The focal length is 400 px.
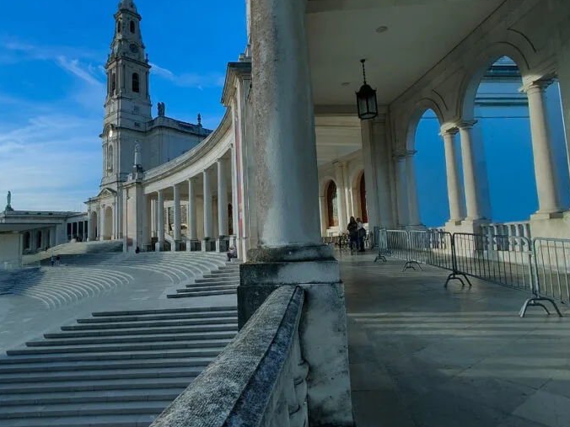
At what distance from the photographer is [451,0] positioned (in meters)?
8.67

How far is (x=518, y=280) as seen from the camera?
7566mm

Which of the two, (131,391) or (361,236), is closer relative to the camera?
(131,391)

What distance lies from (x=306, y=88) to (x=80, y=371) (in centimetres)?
667

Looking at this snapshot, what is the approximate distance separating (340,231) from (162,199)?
55.8 ft

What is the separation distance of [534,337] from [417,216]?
426 inches

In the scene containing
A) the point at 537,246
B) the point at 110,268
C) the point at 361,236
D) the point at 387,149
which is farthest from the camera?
the point at 110,268

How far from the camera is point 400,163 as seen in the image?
15196mm

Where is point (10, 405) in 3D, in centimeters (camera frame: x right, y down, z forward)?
(-459, 320, 663)

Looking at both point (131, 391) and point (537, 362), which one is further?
point (131, 391)

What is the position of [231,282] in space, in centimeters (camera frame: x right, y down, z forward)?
(-155, 194, 1149)

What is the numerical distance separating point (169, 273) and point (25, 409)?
45.9ft

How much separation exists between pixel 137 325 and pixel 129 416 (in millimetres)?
2491

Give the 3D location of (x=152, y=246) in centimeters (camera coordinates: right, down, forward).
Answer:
(-1210, 292, 3606)

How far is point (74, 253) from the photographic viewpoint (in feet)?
126

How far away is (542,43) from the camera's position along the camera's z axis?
28.8 feet

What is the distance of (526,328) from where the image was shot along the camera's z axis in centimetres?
469

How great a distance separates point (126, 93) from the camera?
4556cm

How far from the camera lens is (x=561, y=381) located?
10.7ft

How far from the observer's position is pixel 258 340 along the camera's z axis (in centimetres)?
151

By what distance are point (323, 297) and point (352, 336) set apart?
85.1 inches

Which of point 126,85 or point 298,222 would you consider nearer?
point 298,222

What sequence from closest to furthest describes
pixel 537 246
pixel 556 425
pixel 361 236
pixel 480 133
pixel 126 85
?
pixel 556 425, pixel 537 246, pixel 480 133, pixel 361 236, pixel 126 85
